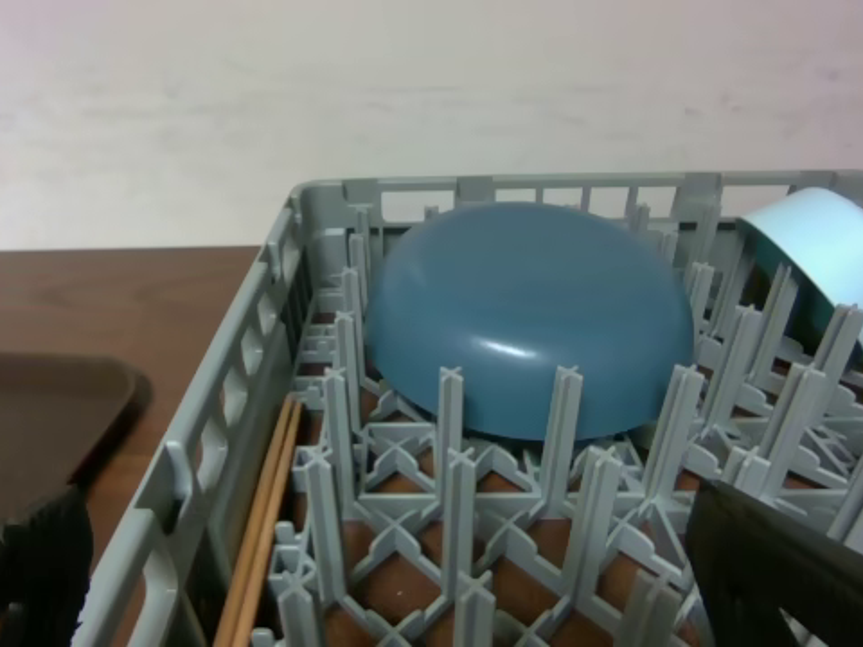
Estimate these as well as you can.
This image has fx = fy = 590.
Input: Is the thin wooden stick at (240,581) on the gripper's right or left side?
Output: left
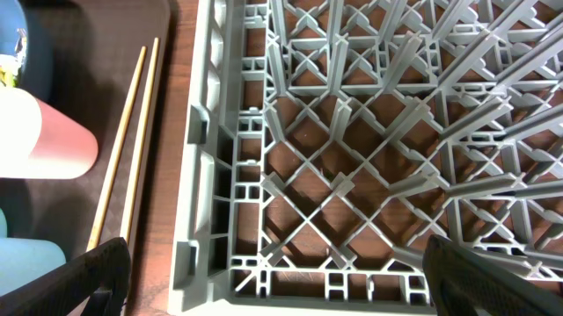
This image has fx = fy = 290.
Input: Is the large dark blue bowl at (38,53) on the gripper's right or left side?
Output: left
